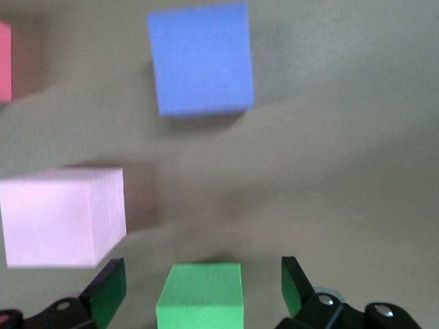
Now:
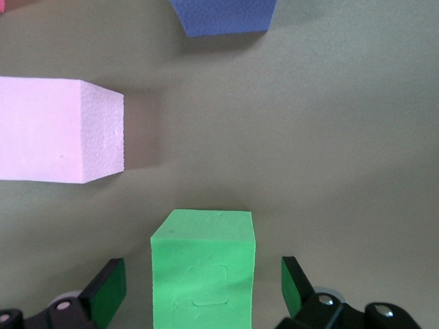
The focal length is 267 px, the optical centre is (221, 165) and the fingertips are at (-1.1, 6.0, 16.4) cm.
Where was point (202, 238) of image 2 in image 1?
[198, 304]
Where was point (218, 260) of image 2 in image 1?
[213, 322]
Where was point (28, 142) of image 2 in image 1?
[46, 235]
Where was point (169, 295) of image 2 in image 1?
out of view
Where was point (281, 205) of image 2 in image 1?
[267, 256]
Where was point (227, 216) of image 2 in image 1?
[219, 271]
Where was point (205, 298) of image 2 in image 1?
out of view
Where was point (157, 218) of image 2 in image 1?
[158, 273]
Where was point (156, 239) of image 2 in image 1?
[160, 308]
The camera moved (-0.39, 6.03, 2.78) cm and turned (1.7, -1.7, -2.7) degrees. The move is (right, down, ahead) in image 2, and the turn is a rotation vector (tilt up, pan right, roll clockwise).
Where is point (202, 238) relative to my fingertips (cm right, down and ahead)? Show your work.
In image 1: (198, 304)
Lens distortion: small
With the camera's turn undone = (198, 304) rotated by (-1.7, 1.7, 2.7) degrees = (199, 313)
Shift in y = 313 - 238 = 75 px
Pixels from centre = 313 - 165 = 148 px
Depth = (focal length * move down - pixels from centre * move ahead) / shift = (267 * 6.03 - 148 * 2.78) / 75 = (1610.01 - 411.44) / 75 = 1198.57 / 75 = 16.0 cm
Right of the camera = (x - centre x) * depth / focal length = (202 - 221) * 16.0 / 267 = -1.1 cm
Down from the camera = (y - centre y) * depth / focal length = (238 - 165) * 16.0 / 267 = 4.4 cm
From the fingertips = (right, down, depth) - fingertips = (-1.1, 4.4, 16.0) - (-1.1, 6.0, 16.4) = (0.0, -1.6, -0.4) cm
Would the fingertips close on that exact spot? maybe
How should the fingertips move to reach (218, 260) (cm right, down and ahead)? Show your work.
In image 1: (213, 322)
Lens distortion: small
With the camera's turn undone = (213, 322) rotated by (-1.7, 1.7, 2.7) degrees = (213, 332)
Shift in y = 332 - 260 = 72 px
Pixels from centre = 332 - 165 = 167 px
Depth = (focal length * move down - pixels from centre * move ahead) / shift = (267 * 6.03 - 167 * 2.78) / 72 = (1610.01 - 464.26) / 72 = 1145.75 / 72 = 15.9 cm
Right of the camera = (x - centre x) * depth / focal length = (218 - 221) * 15.9 / 267 = -0.2 cm
Down from the camera = (y - centre y) * depth / focal length = (260 - 165) * 15.9 / 267 = 5.7 cm
From the fingertips = (right, down, depth) - fingertips = (-0.2, 5.7, 15.9) - (-1.1, 6.0, 16.4) = (0.9, -0.3, -0.5) cm
Would the fingertips close on that exact spot? yes
